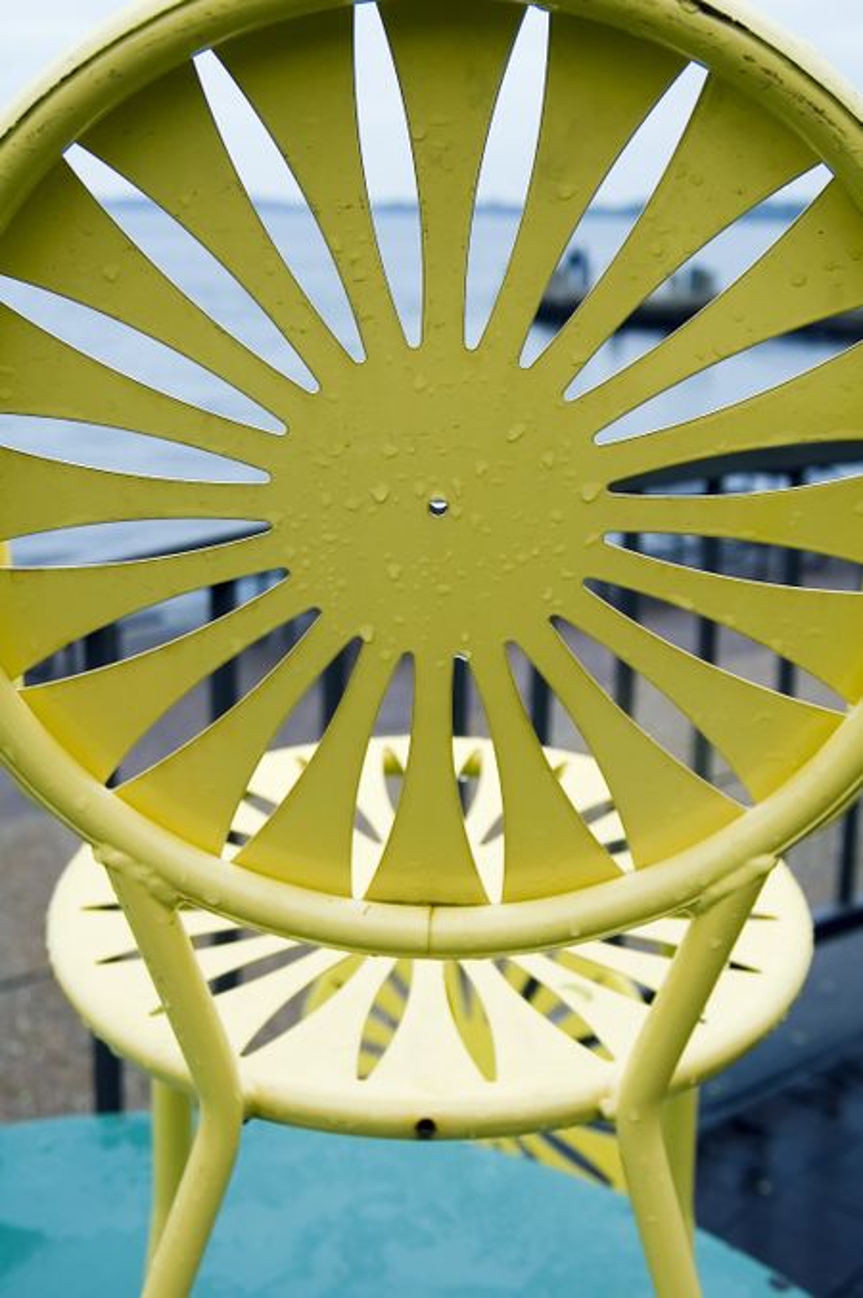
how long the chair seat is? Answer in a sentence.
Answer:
Judging from the image, the chair seat is about 400 mm long.
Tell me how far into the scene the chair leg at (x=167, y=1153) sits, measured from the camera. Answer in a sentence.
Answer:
Seen from the camera, the chair leg at (x=167, y=1153) lies at a depth of 1222 mm.
